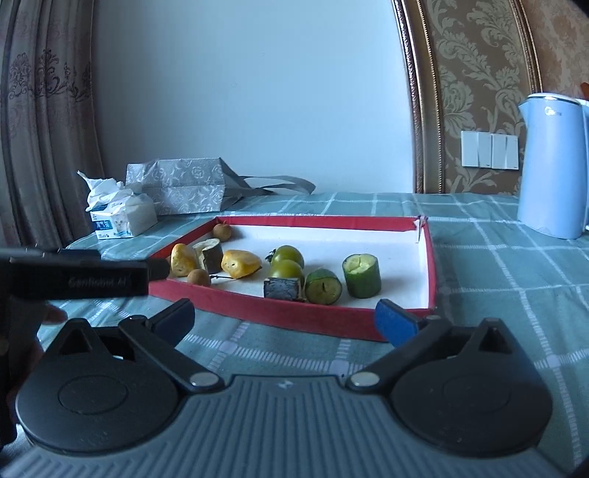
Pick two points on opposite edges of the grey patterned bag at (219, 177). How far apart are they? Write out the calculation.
Actual size ≈ 10.9 cm
Endpoints: (218, 158), (222, 210)
Apparent size = √((222 - 218)² + (210 - 158)²) = 52 px
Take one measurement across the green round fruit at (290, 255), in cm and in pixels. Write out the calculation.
Actual size ≈ 3.4 cm
Endpoints: (271, 253), (303, 258)
Apparent size = √((303 - 271)² + (258 - 253)²) = 32 px
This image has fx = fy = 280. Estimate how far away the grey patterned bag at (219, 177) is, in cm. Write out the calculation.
Depth = focal length × actual size / apparent size = 280 × 10.9 / 52 = 58.7 cm
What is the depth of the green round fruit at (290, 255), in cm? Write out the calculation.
Depth = focal length × actual size / apparent size = 280 × 3.4 / 32 = 29.8 cm
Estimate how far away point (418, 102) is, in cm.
53.7
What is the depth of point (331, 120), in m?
0.71
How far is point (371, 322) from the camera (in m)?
0.18
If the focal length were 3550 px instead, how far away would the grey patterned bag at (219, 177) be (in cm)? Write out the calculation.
Depth = focal length × actual size / apparent size = 3550 × 10.9 / 52 = 744.1 cm
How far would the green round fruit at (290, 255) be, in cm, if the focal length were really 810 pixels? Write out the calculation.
Depth = focal length × actual size / apparent size = 810 × 3.4 / 32 = 86.1 cm
